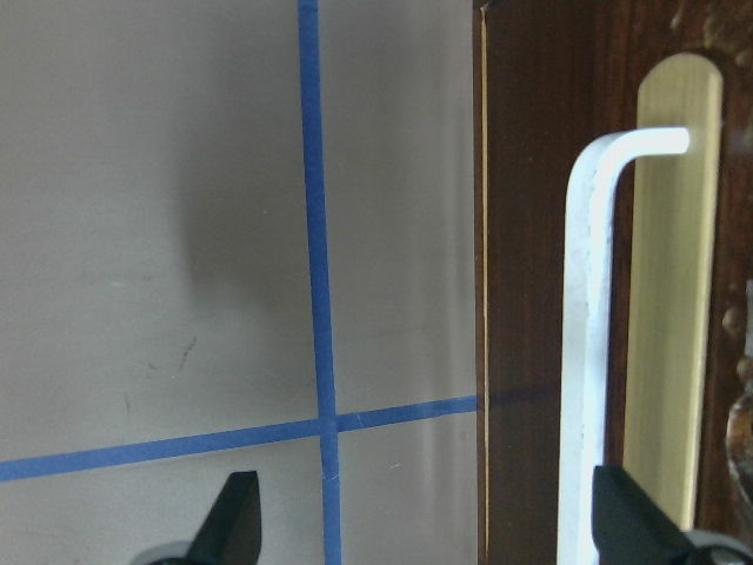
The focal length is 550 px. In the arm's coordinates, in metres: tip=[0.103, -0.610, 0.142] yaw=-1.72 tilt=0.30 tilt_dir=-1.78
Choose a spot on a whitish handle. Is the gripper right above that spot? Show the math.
Whitish handle: pixel (586, 354)
Going straight down, the gripper lands at: (325, 357)
Gap right in the picture: about 0.047 m
Gap up in the picture: about 0.035 m
Picture right, in the arm's axes = (cos(yaw), sin(yaw)) = (cos(-1.72), sin(-1.72)) = (-0.149, -0.989)
Picture up, in the arm's axes = (-sin(yaw), cos(yaw)) = (0.989, -0.149)
Move = gap right * picture right + gap up * picture up = 0.047 * (-0.149, -0.989) + 0.035 * (0.989, -0.149) = (0.028, -0.052) m
New position = tip + move = (0.103, -0.610) + (0.028, -0.052) = (0.131, -0.662) m
Distance to move = sqrt(0.028^2 + (-0.052)^2) = 0.059 m
Lined up (within 0.02 m)? 0.059 >= 0.02, so no
